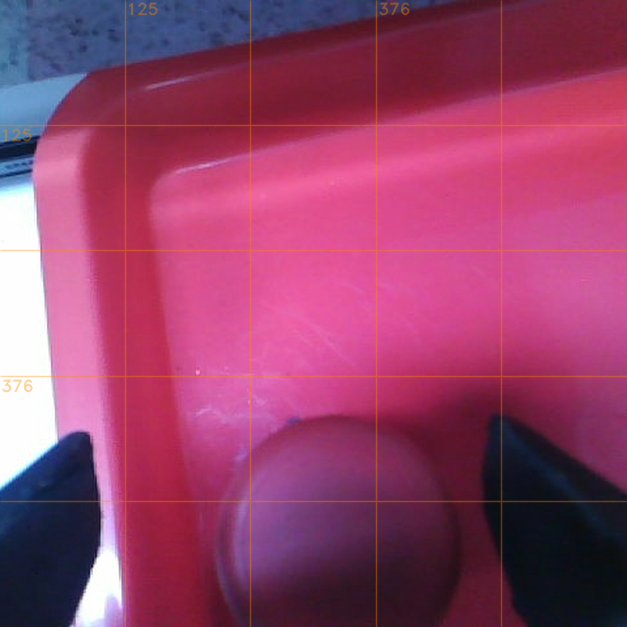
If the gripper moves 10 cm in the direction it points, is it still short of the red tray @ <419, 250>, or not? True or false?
False.
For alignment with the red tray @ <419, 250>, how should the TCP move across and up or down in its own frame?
Shift it 3.6 cm to the right and 1.8 cm up.
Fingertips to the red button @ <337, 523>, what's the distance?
My estimate: 2.0 cm.
